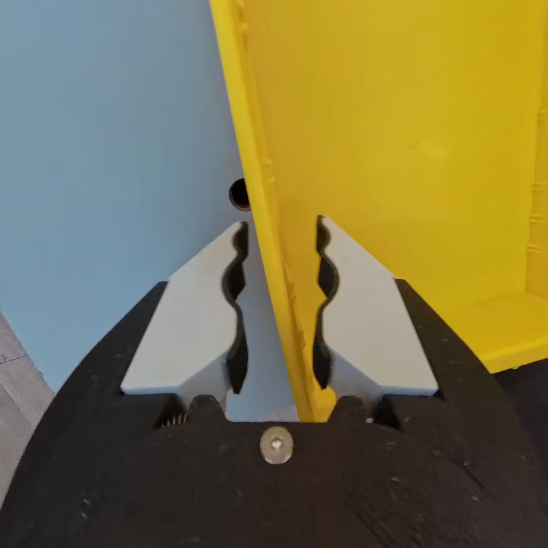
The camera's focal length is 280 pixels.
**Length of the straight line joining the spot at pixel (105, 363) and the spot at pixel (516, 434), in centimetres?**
9 centimetres

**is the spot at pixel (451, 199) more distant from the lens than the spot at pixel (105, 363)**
Yes

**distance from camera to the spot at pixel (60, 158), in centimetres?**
15 centimetres

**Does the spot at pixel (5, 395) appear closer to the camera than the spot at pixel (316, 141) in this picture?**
No

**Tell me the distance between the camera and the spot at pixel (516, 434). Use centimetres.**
6 centimetres

